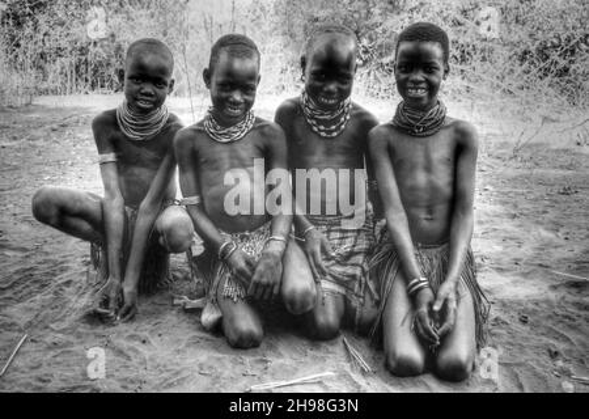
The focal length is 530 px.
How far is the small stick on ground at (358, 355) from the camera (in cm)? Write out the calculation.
Edge pixels: (342, 338), (371, 372)
Actual span ≈ 17.8 cm
Apparent span = √((371 - 342)² + (372 - 338)²) = 45 px
Depth = focal length × actual span / apparent span = 530 × 17.8 / 45 = 209.6 cm
